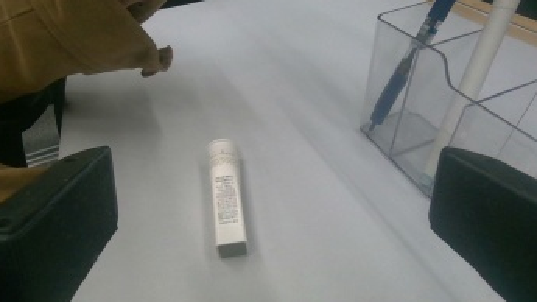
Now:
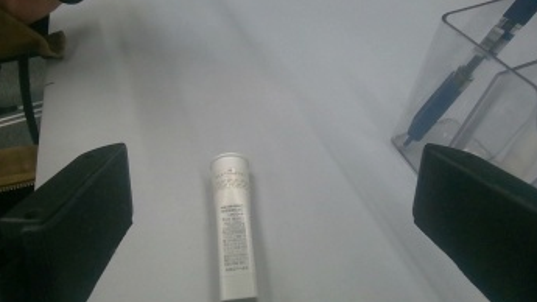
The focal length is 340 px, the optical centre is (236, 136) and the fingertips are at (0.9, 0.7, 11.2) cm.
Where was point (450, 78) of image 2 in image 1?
[397, 69]
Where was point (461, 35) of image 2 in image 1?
[398, 30]
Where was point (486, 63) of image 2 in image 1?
[421, 51]
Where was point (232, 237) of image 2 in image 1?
[225, 199]
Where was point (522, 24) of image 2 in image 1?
[441, 20]
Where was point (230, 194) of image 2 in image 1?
[223, 169]
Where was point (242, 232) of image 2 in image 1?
[232, 195]
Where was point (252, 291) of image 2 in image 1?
[242, 238]
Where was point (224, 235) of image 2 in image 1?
[218, 198]
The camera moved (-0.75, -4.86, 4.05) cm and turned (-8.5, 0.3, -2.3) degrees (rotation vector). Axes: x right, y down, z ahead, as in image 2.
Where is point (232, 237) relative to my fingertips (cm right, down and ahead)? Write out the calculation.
In image 1: (225, 199)
Lens distortion: small
Corrected for the turn = (225, 199) rotated by (8.5, -0.3, 2.3) degrees = (222, 147)
Parallax in y = 147 - 237 = -90 px
Pixels from centre = 147 - 136 = 11 px
Depth = (focal length * move down - pixels from centre * move ahead) / parallax = (340 * (-4.86) - 11 * 4.05) / (-90) = (-1652.4 - 44.55) / (-90) = -1696.95 / (-90) = 18.9 cm
Right of the camera = (x - centre x) * depth / focal length = (232 - 236) * 18.9 / 340 = -0.2 cm
Down from the camera = (y - centre y) * depth / focal length = (237 - 136) * 18.9 / 340 = 5.6 cm
Offset = (right, down, depth) - fingertips = (-0.2, 5.6, 18.9) - (0.9, 0.7, 11.2) = (-1.1, 4.9, 7.7) cm
Would closing now pinch that exact spot? no
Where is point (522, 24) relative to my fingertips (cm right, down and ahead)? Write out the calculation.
In image 1: (441, 20)
Lens distortion: small
Corrected for the turn = (441, 20) rotated by (8.5, -0.3, 2.3) degrees = (457, -30)
Parallax in x = 457 - 522 = -65 px
Pixels from centre = 457 - 236 = 221 px
Depth = (focal length * move right - pixels from centre * move ahead) / parallax = (340 * (-0.75) - 221 * 4.05) / (-65) = (-255 - 895.05) / (-65) = -1150.05 / (-65) = 17.7 cm
Right of the camera ~ 15.1 cm
Down from the camera ~ -5.9 cm
Offset = (right, down, depth) - fingertips = (15.1, -5.9, 17.7) - (0.9, 0.7, 11.2) = (14.2, -6.6, 6.5) cm
Would closing now pinch that exact spot? no
